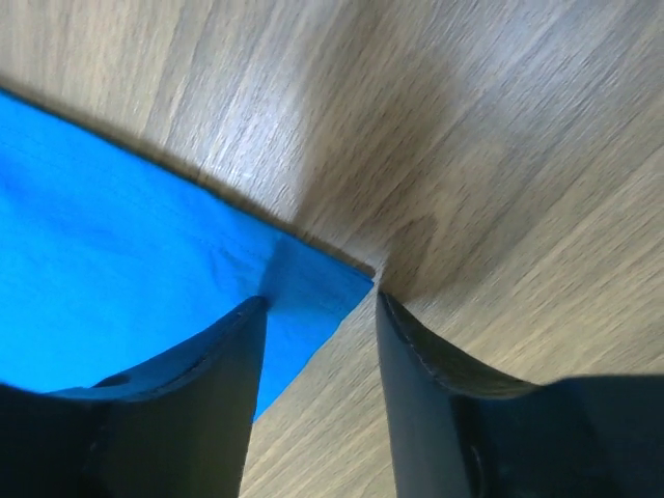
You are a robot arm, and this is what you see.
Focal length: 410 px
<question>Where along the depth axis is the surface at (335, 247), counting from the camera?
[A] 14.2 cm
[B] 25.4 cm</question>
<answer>[A]</answer>
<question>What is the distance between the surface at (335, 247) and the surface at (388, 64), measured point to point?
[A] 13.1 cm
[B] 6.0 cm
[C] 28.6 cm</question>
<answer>[B]</answer>
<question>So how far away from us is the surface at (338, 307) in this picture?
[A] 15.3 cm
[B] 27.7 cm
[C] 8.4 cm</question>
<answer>[A]</answer>
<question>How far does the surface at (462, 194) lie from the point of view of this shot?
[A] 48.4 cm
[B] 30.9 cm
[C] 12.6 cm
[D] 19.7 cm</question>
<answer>[C]</answer>
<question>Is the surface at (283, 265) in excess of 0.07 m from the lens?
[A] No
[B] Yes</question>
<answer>[B]</answer>
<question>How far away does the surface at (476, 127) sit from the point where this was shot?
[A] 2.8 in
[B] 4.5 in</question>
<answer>[B]</answer>
